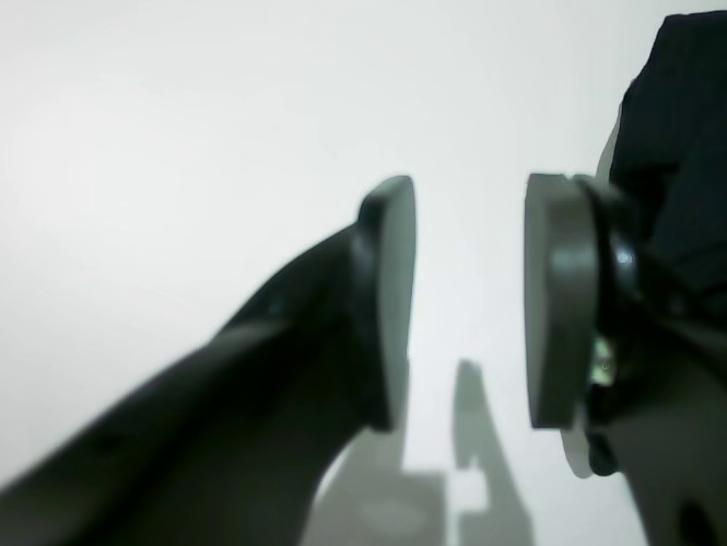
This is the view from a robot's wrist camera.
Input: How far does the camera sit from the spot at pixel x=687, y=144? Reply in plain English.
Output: From the viewpoint of this photo, the spot at pixel x=687, y=144 is 25.9 cm away.
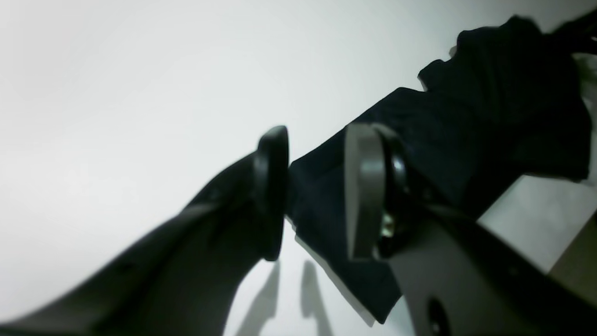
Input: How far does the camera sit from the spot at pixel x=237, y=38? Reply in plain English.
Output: From the viewpoint of this photo, the spot at pixel x=237, y=38 is 38.4 cm away.
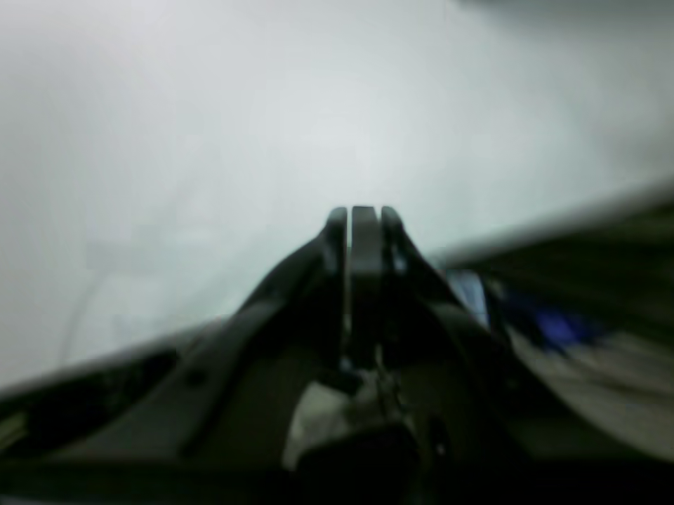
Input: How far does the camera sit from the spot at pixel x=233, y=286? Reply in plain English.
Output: From the viewpoint of this photo, the spot at pixel x=233, y=286 is 17.6 cm away.
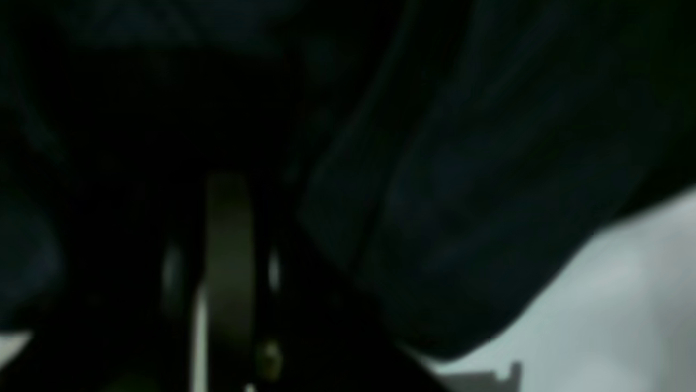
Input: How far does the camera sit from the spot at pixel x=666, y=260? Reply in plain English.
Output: From the viewpoint of this photo, the spot at pixel x=666, y=260 is 19.9 cm away.
